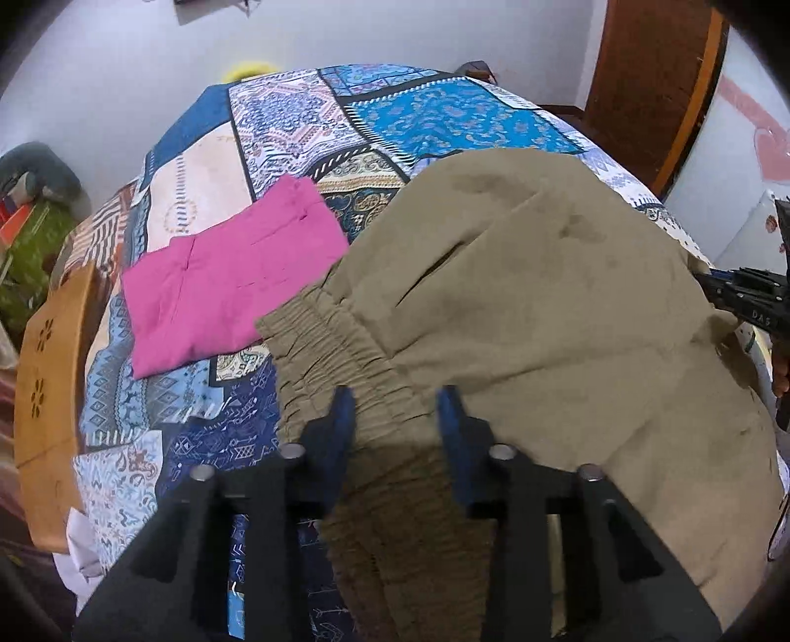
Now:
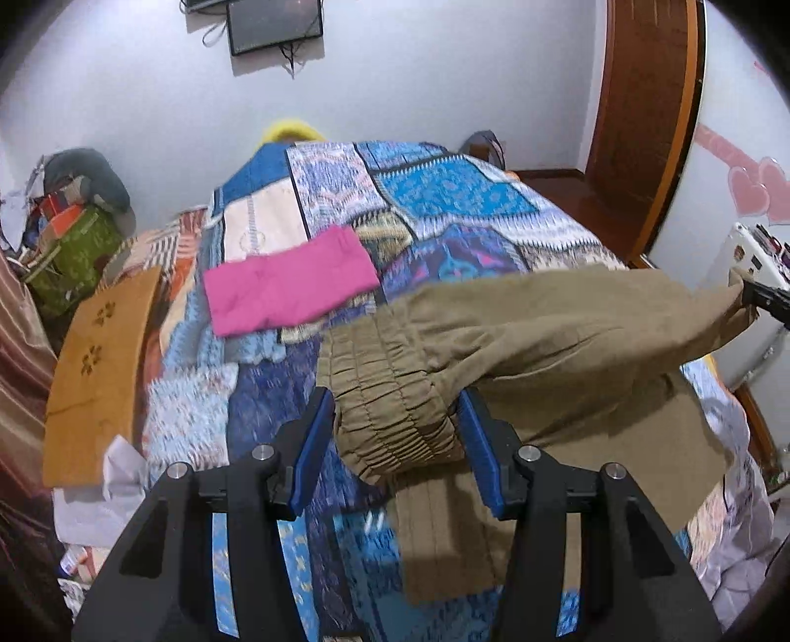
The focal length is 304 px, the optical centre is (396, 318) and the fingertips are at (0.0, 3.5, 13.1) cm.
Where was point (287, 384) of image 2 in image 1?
[223, 462]
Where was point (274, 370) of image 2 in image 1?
[205, 437]
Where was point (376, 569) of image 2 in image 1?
out of view
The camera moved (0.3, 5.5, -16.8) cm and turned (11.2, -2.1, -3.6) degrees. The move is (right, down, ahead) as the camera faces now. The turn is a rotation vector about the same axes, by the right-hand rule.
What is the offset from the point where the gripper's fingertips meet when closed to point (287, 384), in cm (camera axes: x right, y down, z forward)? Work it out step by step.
In image 1: (223, 462)
Lens distortion: too large to triangulate
Depth by eye ≈ 31.2 cm
Right of the camera ≈ -12.0 cm
Down from the camera ≈ 7.3 cm
Offset = (right, down, depth) - fingertips = (-12.0, 7.3, 31.2) - (0.0, 3.5, 13.1) = (-12.0, 3.8, 18.1) cm
Between the fingers? no
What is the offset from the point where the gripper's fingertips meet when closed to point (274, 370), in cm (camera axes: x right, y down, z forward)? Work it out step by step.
In image 1: (205, 437)
Lens distortion: too large to triangulate
Depth by eye ≈ 33.4 cm
Right of the camera ≈ -14.4 cm
Down from the camera ≈ 6.2 cm
Offset = (right, down, depth) - fingertips = (-14.4, 6.2, 33.4) - (0.0, 3.5, 13.1) = (-14.4, 2.7, 20.3) cm
Between the fingers? no
